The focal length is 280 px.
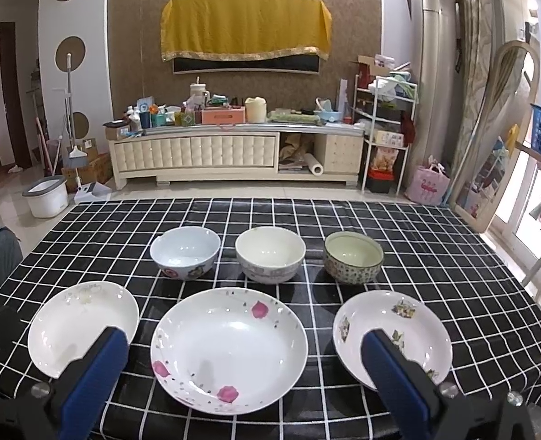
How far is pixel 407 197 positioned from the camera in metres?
1.88

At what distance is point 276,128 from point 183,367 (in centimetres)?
162.0

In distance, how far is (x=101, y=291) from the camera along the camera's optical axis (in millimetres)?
358

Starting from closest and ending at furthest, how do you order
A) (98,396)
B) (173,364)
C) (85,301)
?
(98,396) → (173,364) → (85,301)

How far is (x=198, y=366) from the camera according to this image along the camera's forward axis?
29.2cm

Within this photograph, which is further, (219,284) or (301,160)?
(301,160)

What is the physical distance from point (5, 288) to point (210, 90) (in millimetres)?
1845

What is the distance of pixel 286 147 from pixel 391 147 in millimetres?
743

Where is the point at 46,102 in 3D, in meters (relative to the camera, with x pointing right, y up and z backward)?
(-1.831, 1.069, -1.625)

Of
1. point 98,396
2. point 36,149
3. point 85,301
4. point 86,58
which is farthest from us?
point 36,149

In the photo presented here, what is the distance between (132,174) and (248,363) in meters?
1.79

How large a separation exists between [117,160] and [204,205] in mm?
1402

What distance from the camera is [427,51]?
147.5 cm

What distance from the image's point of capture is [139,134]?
1618 mm

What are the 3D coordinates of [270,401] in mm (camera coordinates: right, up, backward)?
(3, -178, -234)

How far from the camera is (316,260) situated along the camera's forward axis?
50.4cm

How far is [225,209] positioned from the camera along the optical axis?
2.152 feet

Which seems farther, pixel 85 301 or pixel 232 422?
pixel 85 301

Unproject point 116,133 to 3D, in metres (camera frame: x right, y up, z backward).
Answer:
(-0.982, 0.590, -1.562)

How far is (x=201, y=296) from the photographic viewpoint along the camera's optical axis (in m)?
0.36

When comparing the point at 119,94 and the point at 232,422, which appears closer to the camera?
the point at 232,422

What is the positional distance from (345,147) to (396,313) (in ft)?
5.32

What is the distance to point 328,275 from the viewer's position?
466 millimetres
